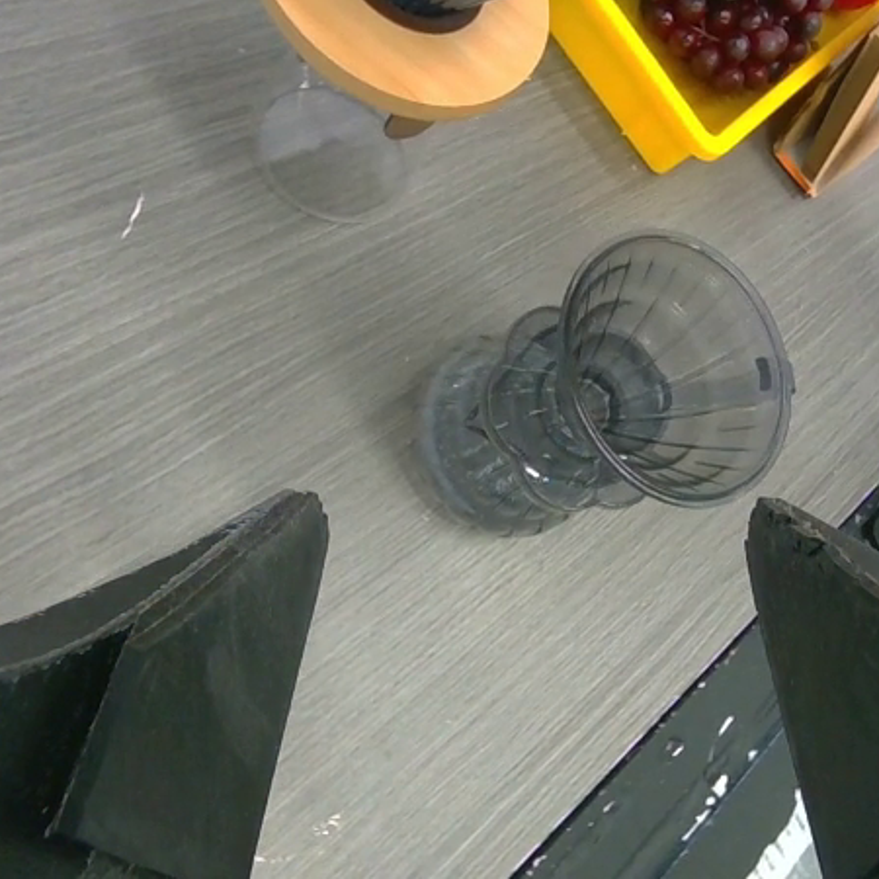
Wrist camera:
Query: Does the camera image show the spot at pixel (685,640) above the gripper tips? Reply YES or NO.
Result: NO.
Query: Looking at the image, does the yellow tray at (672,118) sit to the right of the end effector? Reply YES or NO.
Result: YES.
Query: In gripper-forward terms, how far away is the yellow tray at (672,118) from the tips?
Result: Roughly 35.8 cm.
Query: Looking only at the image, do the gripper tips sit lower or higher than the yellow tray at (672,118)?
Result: Lower.
